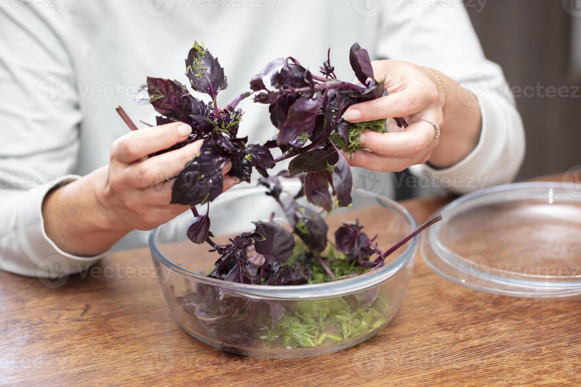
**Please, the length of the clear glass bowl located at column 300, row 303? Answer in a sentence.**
End to end, the clear glass bowl located at column 300, row 303 spans about 0.188 m.

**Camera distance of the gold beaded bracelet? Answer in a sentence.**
In camera coordinates, the gold beaded bracelet has a depth of 0.655 m.

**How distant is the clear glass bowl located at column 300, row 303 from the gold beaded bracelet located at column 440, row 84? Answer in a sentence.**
Between the gold beaded bracelet located at column 440, row 84 and the clear glass bowl located at column 300, row 303, the distance is 0.267 m.

